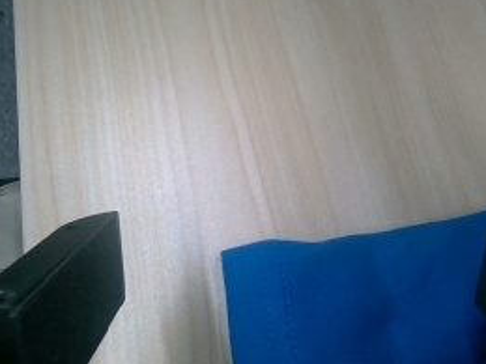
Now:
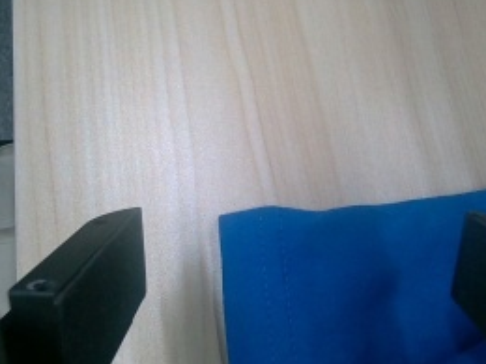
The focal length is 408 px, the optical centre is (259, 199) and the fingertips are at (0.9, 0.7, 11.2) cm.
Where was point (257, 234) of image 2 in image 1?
[259, 268]
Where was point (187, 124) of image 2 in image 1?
[187, 164]
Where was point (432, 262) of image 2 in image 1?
[430, 285]
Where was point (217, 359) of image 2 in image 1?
out of view
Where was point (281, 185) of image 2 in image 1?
[279, 218]
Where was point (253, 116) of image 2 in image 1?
[249, 153]
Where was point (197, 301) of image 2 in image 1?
[203, 336]
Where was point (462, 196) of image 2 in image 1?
[454, 221]
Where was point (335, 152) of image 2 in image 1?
[329, 182]
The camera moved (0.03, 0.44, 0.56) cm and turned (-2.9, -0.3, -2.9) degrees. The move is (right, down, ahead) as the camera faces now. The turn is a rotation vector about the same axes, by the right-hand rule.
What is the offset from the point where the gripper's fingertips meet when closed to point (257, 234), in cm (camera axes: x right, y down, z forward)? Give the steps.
Match in image 1: (259, 268)
Lens distortion: small
Without the rotation = (259, 268) rotated by (2.9, 0.3, 2.9) degrees = (258, 247)
Shift in y = 247 - 234 = 13 px
Pixels from centre = 247 - 199 = 48 px
Depth = (focal length × move down - pixels from centre × move ahead) / shift = (408 × 0.44 - 48 × 0.56) / 13 = (179.52 - 26.88) / 13 = 152.64 / 13 = 11.7 cm
Right of the camera = (x - centre x) × depth / focal length = (257 - 259) × 11.7 / 408 = -0.1 cm
Down from the camera = (y - centre y) × depth / focal length = (234 - 199) × 11.7 / 408 = 1.0 cm
Offset = (right, down, depth) - fingertips = (-0.1, 1.0, 11.7) - (0.9, 0.7, 11.2) = (-1.0, 0.3, 0.5) cm
If I closed now, would that point be between the fingertips? yes
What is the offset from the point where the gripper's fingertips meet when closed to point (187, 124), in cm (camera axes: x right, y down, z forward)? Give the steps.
Match in image 1: (187, 164)
Lens distortion: small
Without the rotation = (187, 164) rotated by (2.9, 0.3, 2.9) degrees = (191, 140)
Shift in y = 140 - 124 = 16 px
Pixels from centre = 140 - 199 = -59 px
Depth = (focal length × move down - pixels from centre × move ahead) / shift = (408 × 0.44 - (-59) × 0.56) / 16 = (179.52 - (-33.04)) / 16 = 212.56 / 16 = 13.3 cm
Right of the camera = (x - centre x) × depth / focal length = (187 - 259) × 13.3 / 408 = -2.3 cm
Down from the camera = (y - centre y) × depth / focal length = (124 - 199) × 13.3 / 408 = -2.4 cm
Offset = (right, down, depth) - fingertips = (-2.3, -2.4, 13.3) - (0.9, 0.7, 11.2) = (-3.2, -3.1, 2.1) cm
If I closed now, would that point be between the fingertips? no
